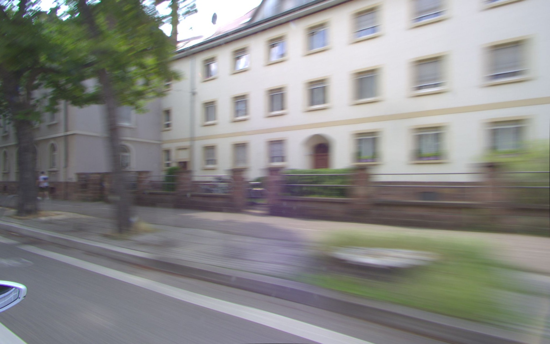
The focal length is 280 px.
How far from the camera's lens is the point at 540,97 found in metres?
10.6

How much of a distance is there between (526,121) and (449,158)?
288 cm

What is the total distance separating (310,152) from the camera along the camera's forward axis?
16200 mm

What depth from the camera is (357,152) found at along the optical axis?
14.4 meters

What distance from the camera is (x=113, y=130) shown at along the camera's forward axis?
7179 mm

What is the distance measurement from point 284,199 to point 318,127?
23.1ft

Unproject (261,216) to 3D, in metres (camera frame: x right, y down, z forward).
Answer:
(-0.46, 1.30, 9.61)

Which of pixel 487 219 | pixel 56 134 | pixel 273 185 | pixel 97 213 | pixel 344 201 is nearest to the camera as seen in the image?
pixel 487 219

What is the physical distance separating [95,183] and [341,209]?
14751mm

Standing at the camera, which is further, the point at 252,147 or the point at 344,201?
the point at 252,147

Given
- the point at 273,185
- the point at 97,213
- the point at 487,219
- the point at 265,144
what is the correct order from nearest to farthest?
the point at 487,219 < the point at 273,185 < the point at 97,213 < the point at 265,144

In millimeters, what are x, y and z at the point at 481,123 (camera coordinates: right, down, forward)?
(8477, -2125, 11555)

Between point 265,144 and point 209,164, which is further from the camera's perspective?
point 209,164

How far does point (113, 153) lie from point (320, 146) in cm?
1257

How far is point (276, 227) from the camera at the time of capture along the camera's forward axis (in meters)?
7.80

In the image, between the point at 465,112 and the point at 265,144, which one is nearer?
the point at 465,112

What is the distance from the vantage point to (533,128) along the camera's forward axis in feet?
35.2

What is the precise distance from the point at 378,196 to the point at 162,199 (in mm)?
10223

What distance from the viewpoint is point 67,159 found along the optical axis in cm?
1791

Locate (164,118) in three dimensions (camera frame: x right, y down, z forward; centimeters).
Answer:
(-885, -447, 2238)

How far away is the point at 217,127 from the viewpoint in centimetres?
1933

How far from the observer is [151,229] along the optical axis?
7.43 metres

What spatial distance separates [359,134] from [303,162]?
344 cm
